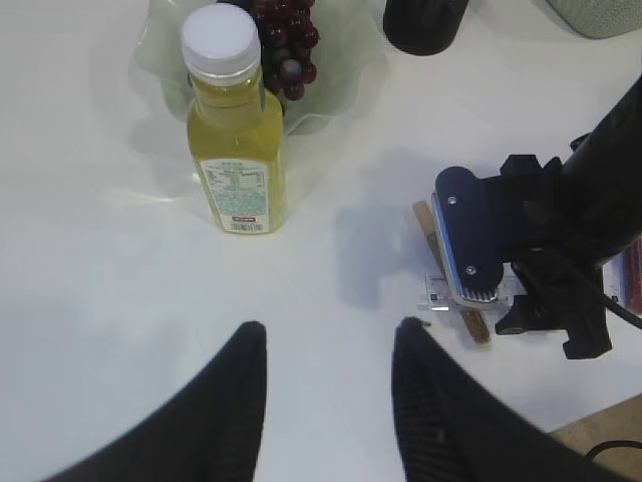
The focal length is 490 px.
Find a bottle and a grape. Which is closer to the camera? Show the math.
Bottle: pixel (235, 117), depth ≈ 29.1 cm
Grape: pixel (295, 90), depth ≈ 43.6 cm
Compare the depths: 29.1 < 43.6
Answer: bottle
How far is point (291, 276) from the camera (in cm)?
41.3
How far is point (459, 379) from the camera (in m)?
0.090
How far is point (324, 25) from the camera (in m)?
0.496
